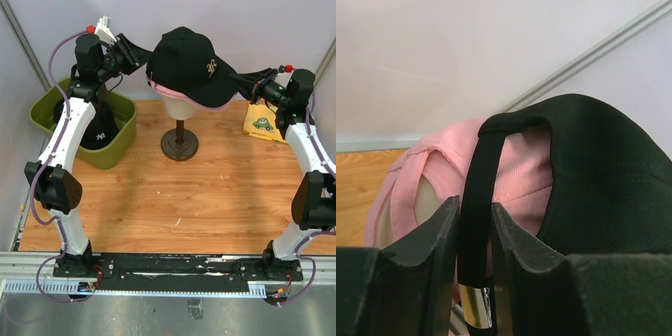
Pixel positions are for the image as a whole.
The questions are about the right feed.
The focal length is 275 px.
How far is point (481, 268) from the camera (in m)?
0.131
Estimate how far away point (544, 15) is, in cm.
47.9
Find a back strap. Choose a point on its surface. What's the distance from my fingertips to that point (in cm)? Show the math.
Where the fingertips would meet: pixel (473, 204), depth ~ 14.9 cm
Back strap: pixel (481, 169), depth ~ 15.1 cm
Forward = object depth - fingertip depth = 15.1 - 14.9 = 0.2 cm
Right of the fingertips ~ 0.4 cm
Down from the fingertips ~ -1.9 cm
Straight-line distance = sqrt(forward**2 + right**2 + down**2) = sqrt(0.2**2 + 0.4**2 + (-1.9)**2) = 2.0 cm
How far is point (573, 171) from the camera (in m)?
0.152
